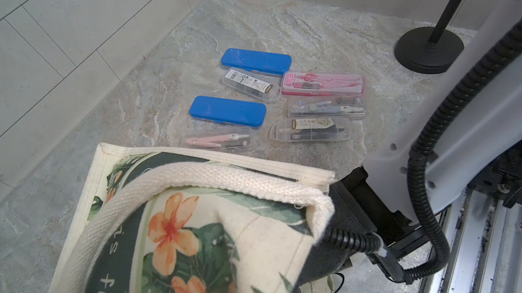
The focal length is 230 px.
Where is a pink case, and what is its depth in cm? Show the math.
Position in the image: (321, 84)
Endpoints: (282, 82), (364, 86)
Span in pixels = sqrt((364 - 282)^2 + (86 - 82)^2) = 82 px
Physical span ≈ 15.9 cm
Depth = focal length * physical span / span in pixels = 230 * 15.9 / 82 = 44.6 cm
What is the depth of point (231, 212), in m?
0.10
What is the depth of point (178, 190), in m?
0.12
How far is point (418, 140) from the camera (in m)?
0.14
